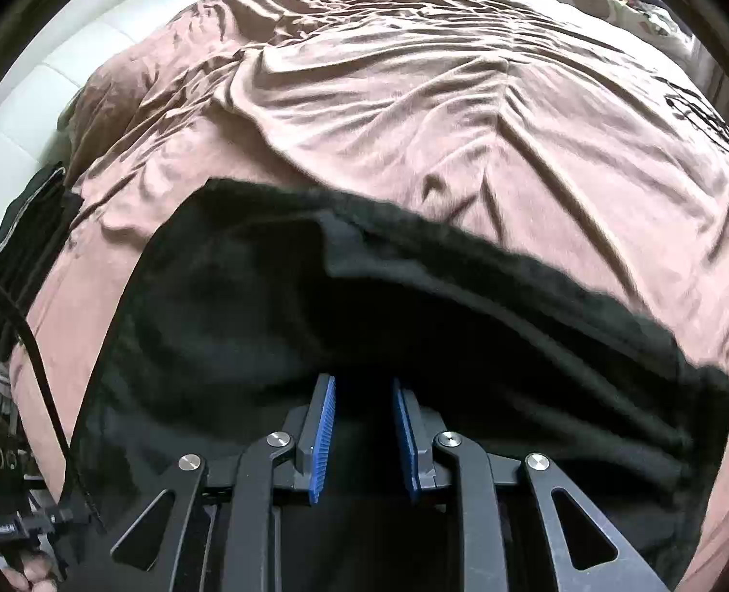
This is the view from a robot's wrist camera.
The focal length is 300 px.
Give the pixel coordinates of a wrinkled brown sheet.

(464,127)

